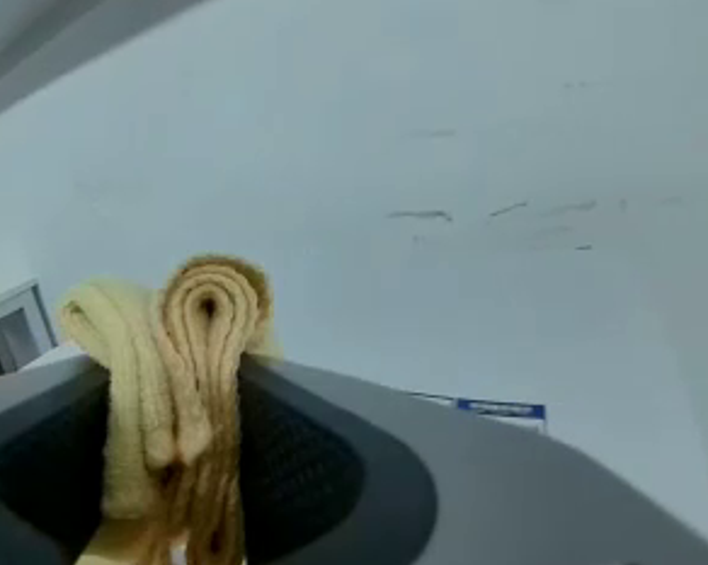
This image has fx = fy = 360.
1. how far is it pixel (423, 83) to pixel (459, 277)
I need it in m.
0.235 m
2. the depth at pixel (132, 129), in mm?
531 mm
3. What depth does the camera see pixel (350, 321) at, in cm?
57.2 cm
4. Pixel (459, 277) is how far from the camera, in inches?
19.5 in
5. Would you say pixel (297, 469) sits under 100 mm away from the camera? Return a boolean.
true
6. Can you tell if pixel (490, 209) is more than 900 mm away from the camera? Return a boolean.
false
